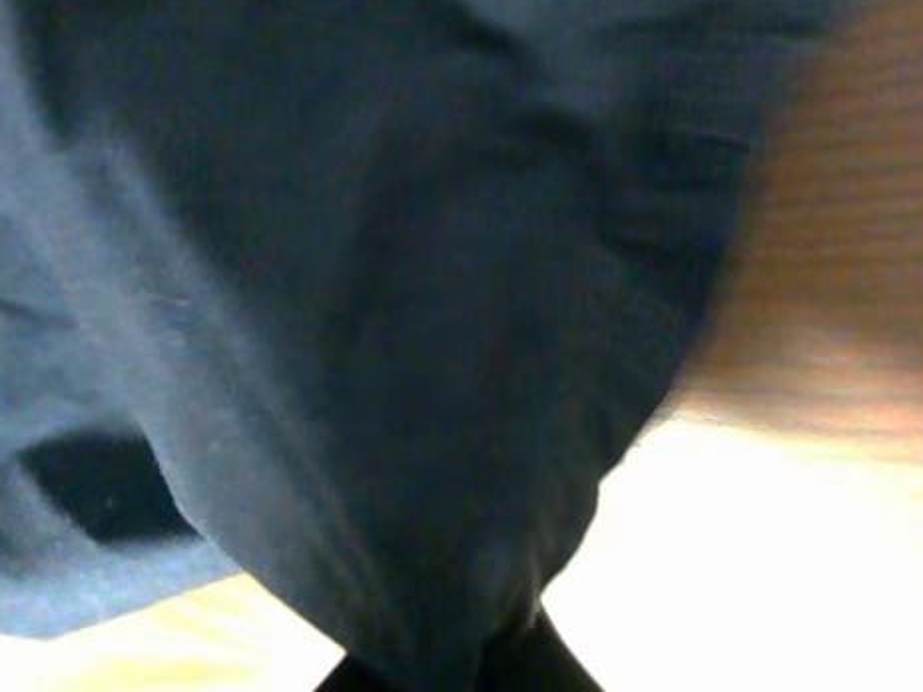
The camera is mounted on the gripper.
forward gap from the jaw tips along the tool axis to the navy garment at (278, 232):
51 mm
left/right shift for the navy garment at (278, 232):
35 mm left
wrist frame vert delta from the gripper axis to the navy garment at (278, 232):
36 mm up
